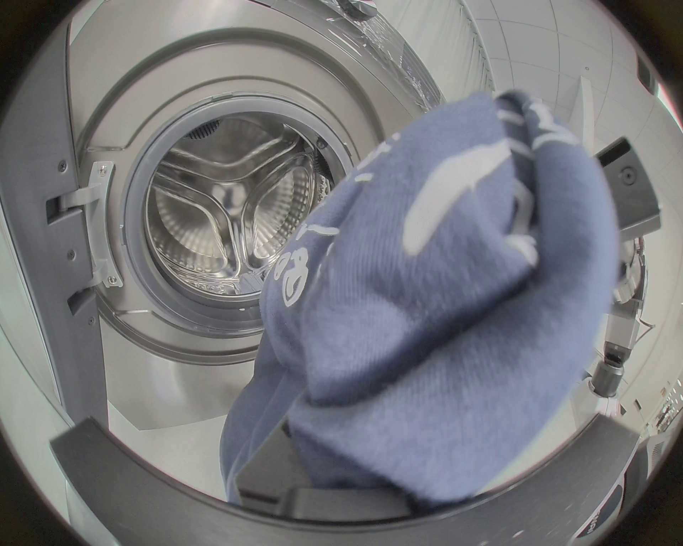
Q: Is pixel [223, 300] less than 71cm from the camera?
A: Yes
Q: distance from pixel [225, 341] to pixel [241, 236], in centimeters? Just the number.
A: 32.1
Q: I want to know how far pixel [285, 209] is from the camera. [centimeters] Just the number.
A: 56.0
